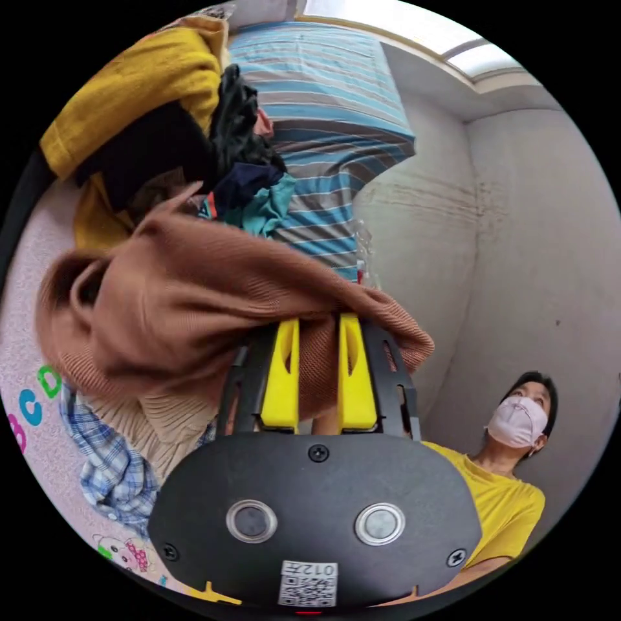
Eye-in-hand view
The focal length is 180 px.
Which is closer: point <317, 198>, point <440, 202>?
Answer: point <317, 198>
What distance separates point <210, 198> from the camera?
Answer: 36.1 centimetres
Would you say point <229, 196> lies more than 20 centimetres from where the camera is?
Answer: yep
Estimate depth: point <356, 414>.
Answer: 6.4 centimetres
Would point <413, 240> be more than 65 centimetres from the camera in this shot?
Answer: yep
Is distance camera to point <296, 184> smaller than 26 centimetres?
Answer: nope
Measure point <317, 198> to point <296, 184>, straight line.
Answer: 10.7 centimetres
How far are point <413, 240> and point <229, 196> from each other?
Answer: 155.4 centimetres
